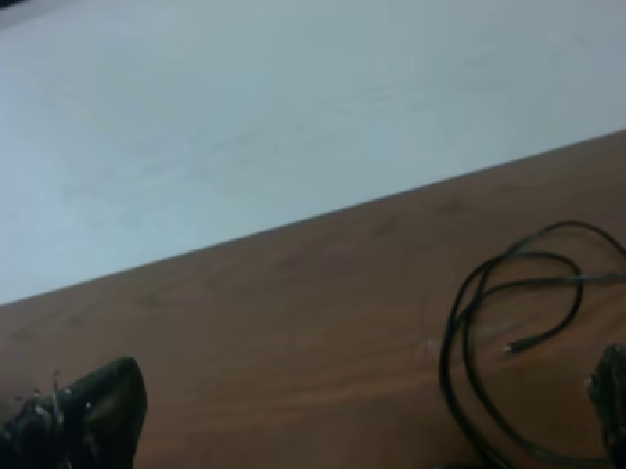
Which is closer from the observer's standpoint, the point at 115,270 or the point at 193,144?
the point at 193,144

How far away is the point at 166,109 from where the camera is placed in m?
0.606

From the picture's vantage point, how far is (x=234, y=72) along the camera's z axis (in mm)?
577

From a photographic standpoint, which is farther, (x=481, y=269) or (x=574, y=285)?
(x=481, y=269)

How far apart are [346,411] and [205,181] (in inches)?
15.99

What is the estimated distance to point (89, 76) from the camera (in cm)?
59.2

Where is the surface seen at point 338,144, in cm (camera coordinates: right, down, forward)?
(3.7, -12.4, 61.7)

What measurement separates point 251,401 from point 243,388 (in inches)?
0.87

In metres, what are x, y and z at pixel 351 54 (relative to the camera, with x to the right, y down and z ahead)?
(0.049, -0.226, 0.559)

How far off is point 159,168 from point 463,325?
46.4cm

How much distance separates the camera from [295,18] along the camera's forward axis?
54.2 centimetres

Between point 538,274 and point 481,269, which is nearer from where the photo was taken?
point 538,274

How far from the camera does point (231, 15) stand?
0.545m

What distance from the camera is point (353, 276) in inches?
20.25

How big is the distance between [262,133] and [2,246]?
445 millimetres

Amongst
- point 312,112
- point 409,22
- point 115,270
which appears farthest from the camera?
point 115,270

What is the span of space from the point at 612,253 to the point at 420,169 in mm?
287

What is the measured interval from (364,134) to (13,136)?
47.1 cm

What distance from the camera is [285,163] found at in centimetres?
63.5

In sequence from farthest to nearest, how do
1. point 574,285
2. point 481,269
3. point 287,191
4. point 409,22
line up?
point 287,191
point 409,22
point 481,269
point 574,285

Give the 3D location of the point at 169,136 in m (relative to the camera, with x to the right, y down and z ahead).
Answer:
(-0.191, -0.133, 0.624)

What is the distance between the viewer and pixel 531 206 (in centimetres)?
50.9

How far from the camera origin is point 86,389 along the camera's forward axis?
0.269 ft
